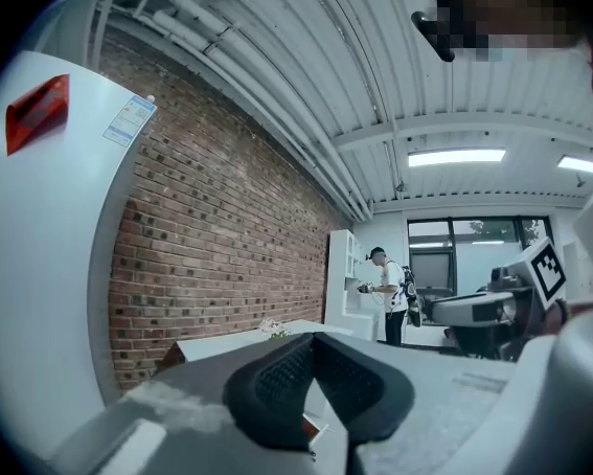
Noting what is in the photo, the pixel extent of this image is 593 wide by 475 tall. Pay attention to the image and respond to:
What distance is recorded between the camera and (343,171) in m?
1.80

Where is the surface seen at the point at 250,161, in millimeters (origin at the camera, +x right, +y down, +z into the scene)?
(-382, -628, 1233)

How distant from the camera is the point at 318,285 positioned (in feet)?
6.32

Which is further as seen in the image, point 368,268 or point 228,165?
point 368,268

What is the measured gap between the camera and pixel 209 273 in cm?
90.5

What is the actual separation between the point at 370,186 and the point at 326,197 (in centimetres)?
96.3

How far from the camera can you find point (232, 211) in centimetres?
108.3

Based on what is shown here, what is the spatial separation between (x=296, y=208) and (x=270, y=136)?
786 millimetres

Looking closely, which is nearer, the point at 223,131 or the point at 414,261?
the point at 223,131

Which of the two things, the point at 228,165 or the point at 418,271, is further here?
the point at 418,271

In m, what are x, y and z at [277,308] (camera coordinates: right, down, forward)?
(-0.175, 0.630, 1.326)

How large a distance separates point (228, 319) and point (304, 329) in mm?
651

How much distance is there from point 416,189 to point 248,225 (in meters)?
2.90

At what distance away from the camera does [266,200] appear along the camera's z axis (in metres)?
1.35

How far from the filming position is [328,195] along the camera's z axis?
2.41 metres

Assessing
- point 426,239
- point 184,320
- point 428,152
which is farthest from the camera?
point 426,239

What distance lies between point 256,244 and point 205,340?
2.495 feet

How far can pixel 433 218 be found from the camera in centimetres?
252.3

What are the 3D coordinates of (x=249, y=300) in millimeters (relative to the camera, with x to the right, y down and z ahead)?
(-359, 471, 1110)

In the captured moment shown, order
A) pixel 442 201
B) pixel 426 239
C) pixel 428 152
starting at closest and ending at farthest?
1. pixel 428 152
2. pixel 442 201
3. pixel 426 239

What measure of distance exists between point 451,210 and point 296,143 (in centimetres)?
305.6

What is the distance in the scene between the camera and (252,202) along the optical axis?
4.031 feet

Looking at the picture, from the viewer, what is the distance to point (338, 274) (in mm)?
1934
